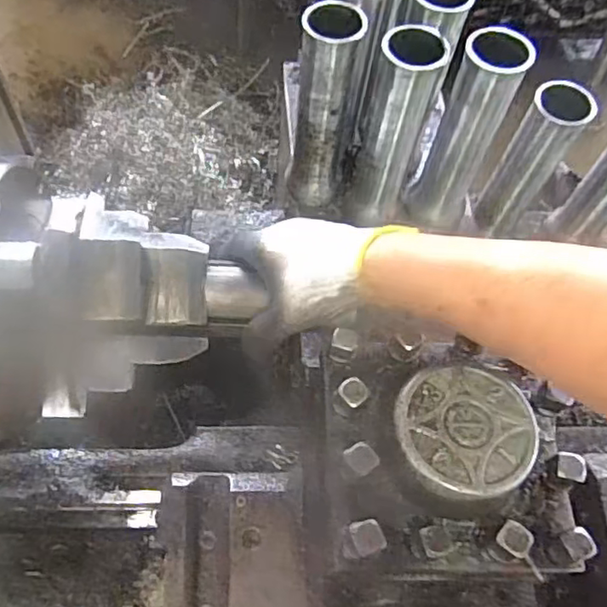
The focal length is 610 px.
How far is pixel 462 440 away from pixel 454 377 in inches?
1.54

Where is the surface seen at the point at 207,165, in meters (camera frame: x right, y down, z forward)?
(-0.189, -0.261, 1.159)

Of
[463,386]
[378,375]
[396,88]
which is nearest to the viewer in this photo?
[463,386]

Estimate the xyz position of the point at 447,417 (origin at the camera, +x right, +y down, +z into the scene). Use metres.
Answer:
(0.083, 0.068, 0.362)

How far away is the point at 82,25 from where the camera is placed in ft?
6.719

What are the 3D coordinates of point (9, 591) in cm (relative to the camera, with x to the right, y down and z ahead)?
(-29.8, 29.2, 57.7)

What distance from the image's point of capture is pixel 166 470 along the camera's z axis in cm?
57.3

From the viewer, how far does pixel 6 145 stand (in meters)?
0.855

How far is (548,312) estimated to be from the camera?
309mm

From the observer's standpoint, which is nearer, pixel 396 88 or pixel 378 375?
pixel 378 375

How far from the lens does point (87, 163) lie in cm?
121.5

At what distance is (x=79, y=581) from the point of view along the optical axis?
0.580 metres

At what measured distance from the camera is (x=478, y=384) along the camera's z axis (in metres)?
0.375

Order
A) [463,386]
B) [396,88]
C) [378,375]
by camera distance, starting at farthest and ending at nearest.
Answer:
[396,88]
[378,375]
[463,386]

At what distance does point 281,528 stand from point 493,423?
0.243m

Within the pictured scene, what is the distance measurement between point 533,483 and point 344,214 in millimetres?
333

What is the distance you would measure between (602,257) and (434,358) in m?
0.145

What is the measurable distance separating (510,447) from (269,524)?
0.252 metres

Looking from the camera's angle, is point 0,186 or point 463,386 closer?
point 463,386

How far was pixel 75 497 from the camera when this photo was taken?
541 millimetres

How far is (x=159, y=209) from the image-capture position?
1085 millimetres

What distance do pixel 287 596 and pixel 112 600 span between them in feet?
0.657
